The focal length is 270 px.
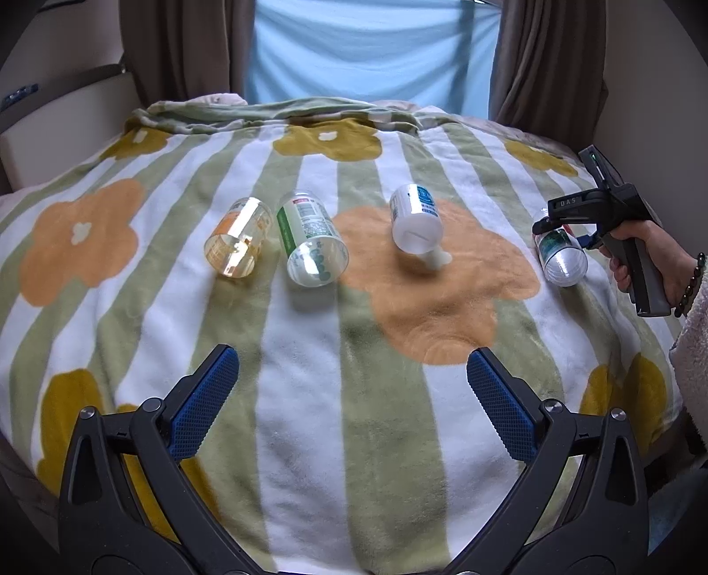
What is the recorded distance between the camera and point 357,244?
1.109 feet

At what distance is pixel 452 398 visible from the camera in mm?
202

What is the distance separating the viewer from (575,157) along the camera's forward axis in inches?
31.37

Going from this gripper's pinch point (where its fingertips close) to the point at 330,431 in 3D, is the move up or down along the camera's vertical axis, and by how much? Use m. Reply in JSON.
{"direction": "down", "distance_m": 0.085}

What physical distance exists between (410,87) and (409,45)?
209 millimetres

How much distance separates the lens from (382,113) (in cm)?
62.8

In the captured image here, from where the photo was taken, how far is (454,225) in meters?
0.377

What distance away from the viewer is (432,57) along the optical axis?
2.907 ft

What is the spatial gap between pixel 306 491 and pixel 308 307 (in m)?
0.169

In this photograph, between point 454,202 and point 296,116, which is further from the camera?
point 296,116

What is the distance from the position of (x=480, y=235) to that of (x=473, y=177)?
0.197 metres

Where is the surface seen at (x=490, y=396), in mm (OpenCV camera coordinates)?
(53, 49, 88)

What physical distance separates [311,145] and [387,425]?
544 mm

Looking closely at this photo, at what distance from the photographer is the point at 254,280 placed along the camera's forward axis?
28.5 cm

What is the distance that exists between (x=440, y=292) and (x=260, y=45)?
1209mm

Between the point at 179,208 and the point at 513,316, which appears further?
the point at 179,208

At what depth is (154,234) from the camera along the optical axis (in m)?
0.333

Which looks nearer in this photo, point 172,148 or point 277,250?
point 277,250

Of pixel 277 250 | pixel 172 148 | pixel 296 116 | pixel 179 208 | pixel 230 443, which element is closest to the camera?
pixel 230 443

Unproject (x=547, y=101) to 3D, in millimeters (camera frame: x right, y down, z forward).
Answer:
(875, -772, 822)

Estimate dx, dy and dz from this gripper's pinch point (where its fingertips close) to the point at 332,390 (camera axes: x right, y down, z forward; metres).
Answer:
(-0.018, 0.061, 0.073)

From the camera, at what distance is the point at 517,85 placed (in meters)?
0.788

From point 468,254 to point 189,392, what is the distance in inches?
13.15

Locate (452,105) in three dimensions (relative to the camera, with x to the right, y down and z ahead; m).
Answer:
(0.460, -0.782, 1.050)

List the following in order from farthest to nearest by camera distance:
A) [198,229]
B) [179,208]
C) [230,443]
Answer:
[179,208] > [198,229] > [230,443]

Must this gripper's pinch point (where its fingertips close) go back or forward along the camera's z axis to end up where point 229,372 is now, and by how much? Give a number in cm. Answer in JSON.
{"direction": "back", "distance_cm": 2.7}

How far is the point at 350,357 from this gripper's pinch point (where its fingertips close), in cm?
10.5
